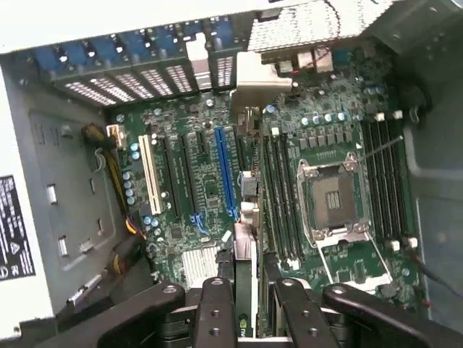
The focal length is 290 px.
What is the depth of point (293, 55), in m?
0.29
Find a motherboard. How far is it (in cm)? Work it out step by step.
Location: (323, 159)
Endpoints: (127, 203), (405, 174)
Size in the image = √((405 - 127)² + (203 - 174)²) = 280 px
Real size ≈ 31.7 cm
Depth = focal length × real size / size in the image = 290 × 31.7 / 280 = 32.8 cm
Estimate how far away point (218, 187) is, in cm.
32.0
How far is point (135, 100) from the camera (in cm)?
30.2
